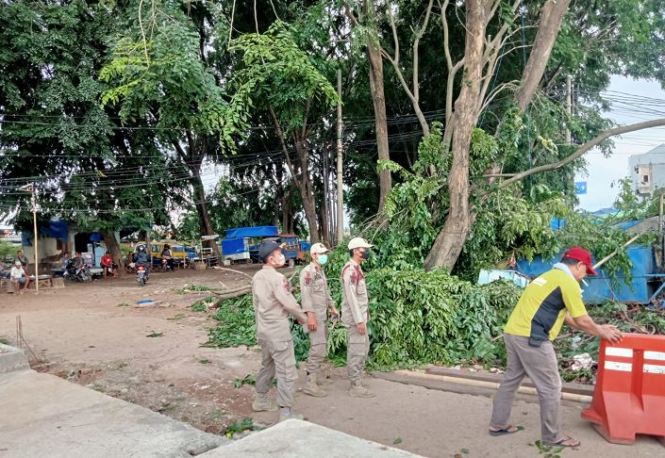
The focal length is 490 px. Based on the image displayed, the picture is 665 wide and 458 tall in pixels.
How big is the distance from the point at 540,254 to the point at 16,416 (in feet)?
27.0

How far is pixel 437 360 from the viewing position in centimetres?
658

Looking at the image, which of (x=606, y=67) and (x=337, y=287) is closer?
(x=337, y=287)

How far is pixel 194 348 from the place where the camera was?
25.5ft

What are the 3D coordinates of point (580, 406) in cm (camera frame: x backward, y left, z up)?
(-488, -247, -177)

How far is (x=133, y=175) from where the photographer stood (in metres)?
22.3

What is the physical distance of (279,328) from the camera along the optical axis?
449 centimetres

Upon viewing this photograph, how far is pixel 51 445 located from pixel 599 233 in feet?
28.6

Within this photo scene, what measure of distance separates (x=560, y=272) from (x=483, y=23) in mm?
6389

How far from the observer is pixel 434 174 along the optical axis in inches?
362

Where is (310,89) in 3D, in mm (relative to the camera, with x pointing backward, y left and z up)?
(-12695, 563, 3612)

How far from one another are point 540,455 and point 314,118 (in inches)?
770

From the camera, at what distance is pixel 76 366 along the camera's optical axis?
6.82 metres

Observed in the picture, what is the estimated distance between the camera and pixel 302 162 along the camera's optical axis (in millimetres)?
21484

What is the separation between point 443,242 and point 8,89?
16.8 m

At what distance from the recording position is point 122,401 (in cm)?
439

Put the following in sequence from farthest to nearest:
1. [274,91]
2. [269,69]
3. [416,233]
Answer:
[274,91] → [269,69] → [416,233]

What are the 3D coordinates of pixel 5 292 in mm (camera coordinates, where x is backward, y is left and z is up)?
(-16797, 11242, -2187)

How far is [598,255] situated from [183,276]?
1786 centimetres

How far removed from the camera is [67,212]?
20312 mm

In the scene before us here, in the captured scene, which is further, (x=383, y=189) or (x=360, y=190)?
(x=360, y=190)

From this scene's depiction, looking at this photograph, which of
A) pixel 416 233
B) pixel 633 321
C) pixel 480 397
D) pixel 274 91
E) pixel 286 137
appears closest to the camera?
pixel 480 397

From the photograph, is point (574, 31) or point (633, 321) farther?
point (574, 31)
